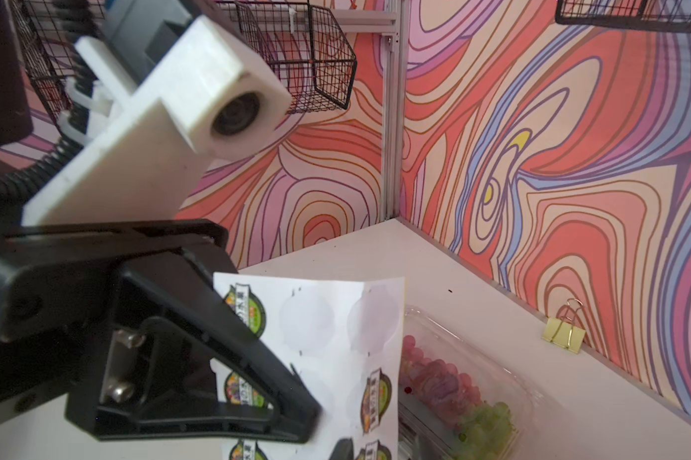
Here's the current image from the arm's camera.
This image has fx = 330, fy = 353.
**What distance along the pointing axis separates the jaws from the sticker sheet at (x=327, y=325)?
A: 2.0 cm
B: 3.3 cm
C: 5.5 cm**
B

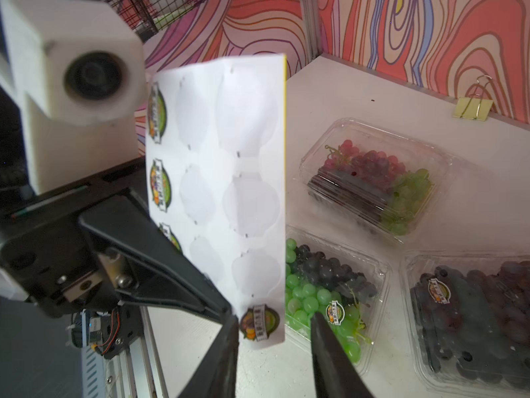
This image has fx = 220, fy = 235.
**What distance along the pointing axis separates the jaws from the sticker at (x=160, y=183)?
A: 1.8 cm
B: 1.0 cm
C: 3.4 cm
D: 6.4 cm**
C

